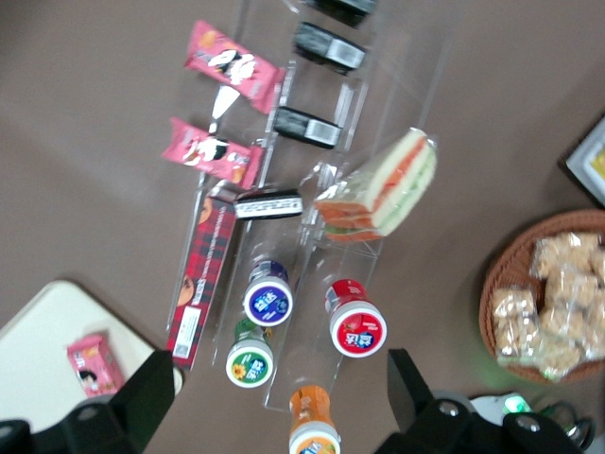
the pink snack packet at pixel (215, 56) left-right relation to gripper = Left
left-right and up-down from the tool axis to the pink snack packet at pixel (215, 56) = Left: 4 inches and up: 9 inches
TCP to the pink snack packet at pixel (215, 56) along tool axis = 12 inches
